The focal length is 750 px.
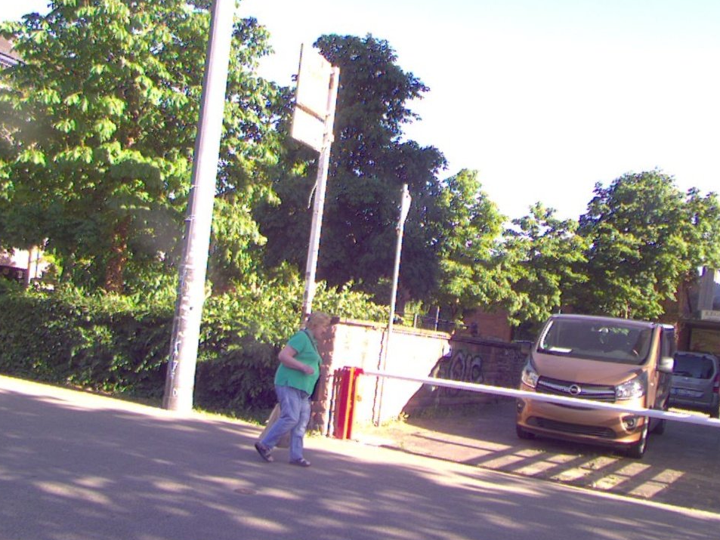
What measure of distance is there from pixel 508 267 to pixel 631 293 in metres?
5.64

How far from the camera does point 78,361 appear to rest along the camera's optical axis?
12.7m

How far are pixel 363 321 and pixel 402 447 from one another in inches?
73.6

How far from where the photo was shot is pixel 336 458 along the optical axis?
332 inches

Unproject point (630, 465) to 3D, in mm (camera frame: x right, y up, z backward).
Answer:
(3726, -2599, -10146)

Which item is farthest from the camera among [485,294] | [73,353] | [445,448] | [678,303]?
[678,303]

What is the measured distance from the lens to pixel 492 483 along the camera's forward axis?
8111 mm

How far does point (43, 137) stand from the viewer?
46.5 ft

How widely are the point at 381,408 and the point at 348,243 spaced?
12497 mm

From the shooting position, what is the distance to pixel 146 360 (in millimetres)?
11993

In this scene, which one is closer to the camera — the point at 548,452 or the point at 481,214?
the point at 548,452

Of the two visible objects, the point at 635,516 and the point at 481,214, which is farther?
the point at 481,214

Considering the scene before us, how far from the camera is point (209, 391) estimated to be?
11665 millimetres

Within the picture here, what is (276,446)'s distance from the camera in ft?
26.1

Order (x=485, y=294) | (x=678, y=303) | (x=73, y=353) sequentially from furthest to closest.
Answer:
(x=678, y=303)
(x=485, y=294)
(x=73, y=353)

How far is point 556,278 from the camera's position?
3411cm

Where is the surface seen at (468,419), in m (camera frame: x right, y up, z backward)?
(1.90, -2.53, -12.93)

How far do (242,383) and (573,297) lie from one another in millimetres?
26156

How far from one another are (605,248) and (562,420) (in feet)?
85.5

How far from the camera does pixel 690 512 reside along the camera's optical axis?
25.3 ft

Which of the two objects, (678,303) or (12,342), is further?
(678,303)

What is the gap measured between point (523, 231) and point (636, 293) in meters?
6.02

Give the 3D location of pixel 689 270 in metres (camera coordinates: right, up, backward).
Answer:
(16.78, -0.11, -38.55)
